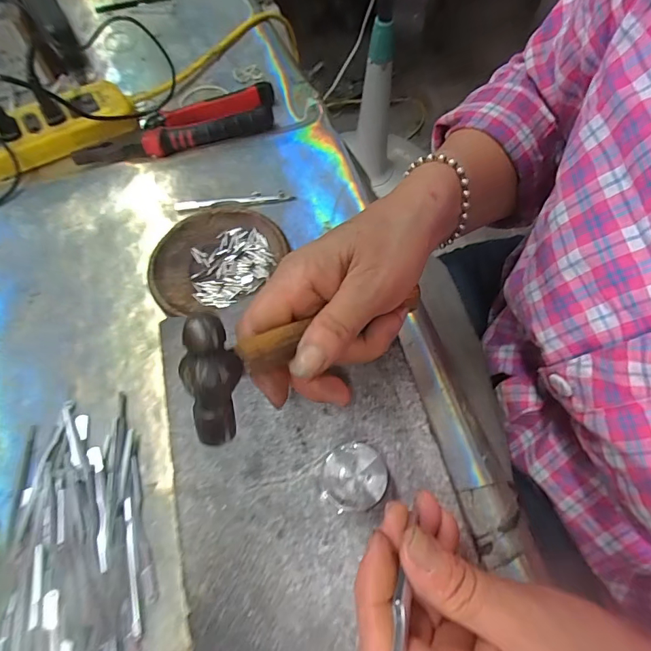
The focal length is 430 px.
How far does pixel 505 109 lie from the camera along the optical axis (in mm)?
293

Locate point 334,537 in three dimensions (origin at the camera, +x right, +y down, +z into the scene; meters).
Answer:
(0.005, 0.114, 0.230)

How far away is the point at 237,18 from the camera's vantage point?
22.31 inches

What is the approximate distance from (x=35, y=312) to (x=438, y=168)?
1.080 ft

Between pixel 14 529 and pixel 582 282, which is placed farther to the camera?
pixel 14 529

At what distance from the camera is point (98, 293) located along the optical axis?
0.359 m

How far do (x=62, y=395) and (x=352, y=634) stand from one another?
10.12 inches

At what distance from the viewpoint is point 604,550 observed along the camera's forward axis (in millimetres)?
312

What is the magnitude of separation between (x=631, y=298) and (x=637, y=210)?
41 millimetres

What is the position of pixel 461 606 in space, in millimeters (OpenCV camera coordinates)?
(52, 108, 164)

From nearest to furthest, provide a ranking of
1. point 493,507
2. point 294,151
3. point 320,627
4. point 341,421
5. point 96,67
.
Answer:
1. point 320,627
2. point 341,421
3. point 493,507
4. point 294,151
5. point 96,67

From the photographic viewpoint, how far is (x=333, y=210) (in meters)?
0.393

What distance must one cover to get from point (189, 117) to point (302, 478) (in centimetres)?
37.8

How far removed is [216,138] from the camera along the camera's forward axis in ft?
1.443

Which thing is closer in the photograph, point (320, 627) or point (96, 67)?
point (320, 627)

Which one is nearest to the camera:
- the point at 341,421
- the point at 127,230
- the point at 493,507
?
the point at 341,421

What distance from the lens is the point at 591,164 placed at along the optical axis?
0.222 meters

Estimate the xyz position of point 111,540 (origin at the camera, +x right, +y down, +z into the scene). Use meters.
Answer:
(-0.134, 0.134, 0.266)

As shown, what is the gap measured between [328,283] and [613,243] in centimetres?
14.0

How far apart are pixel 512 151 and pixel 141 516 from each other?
13.65 inches

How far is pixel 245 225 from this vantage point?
14.74 inches

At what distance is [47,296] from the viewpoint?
355 millimetres

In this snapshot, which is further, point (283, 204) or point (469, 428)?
point (283, 204)
